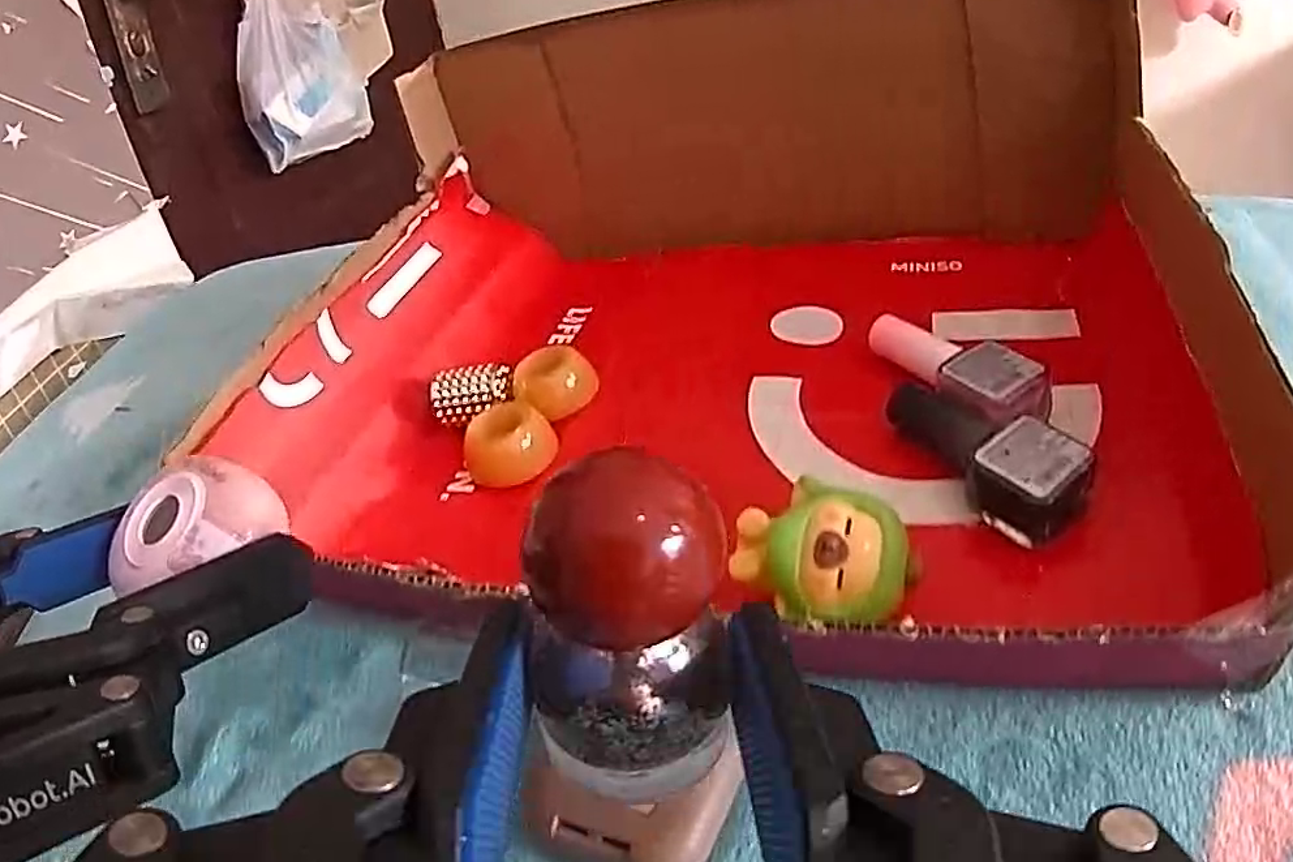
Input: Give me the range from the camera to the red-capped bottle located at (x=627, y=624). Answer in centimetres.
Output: 9.8 centimetres
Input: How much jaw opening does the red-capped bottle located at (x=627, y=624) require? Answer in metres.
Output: 0.026 metres
